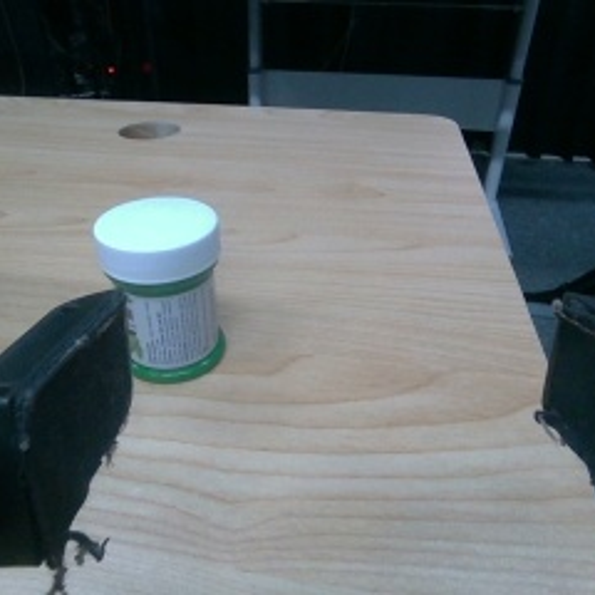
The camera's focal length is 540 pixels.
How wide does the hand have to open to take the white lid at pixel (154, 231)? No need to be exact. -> about 4 centimeters
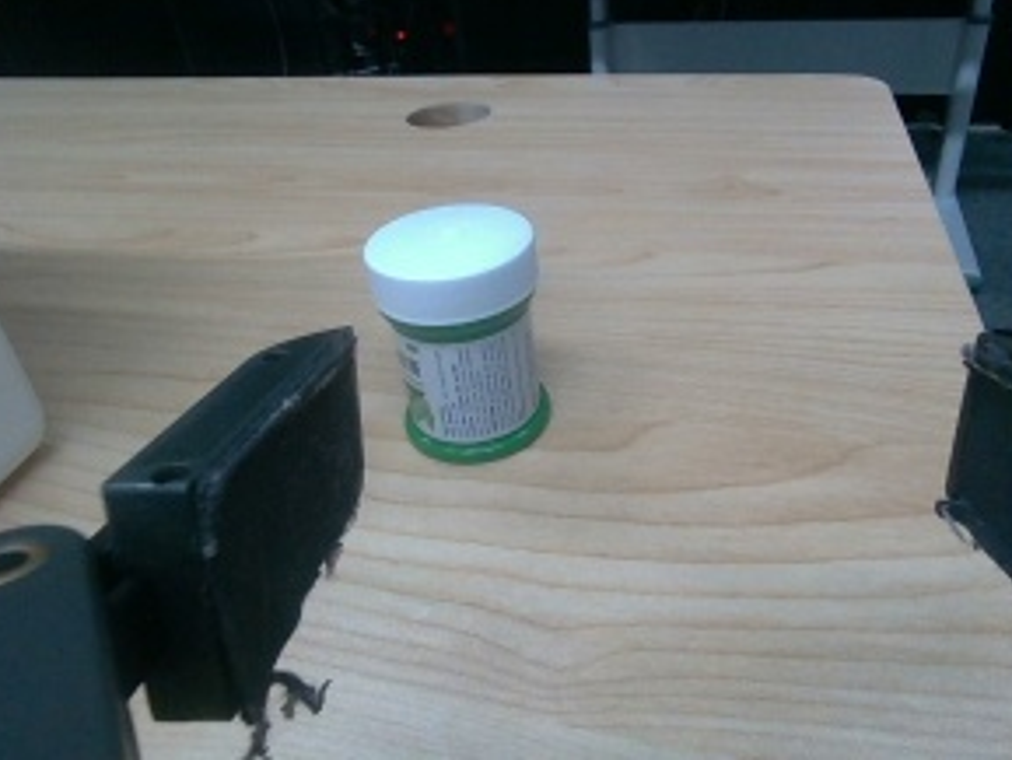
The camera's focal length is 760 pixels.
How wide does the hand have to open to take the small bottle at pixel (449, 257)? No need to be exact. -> about 3 centimeters
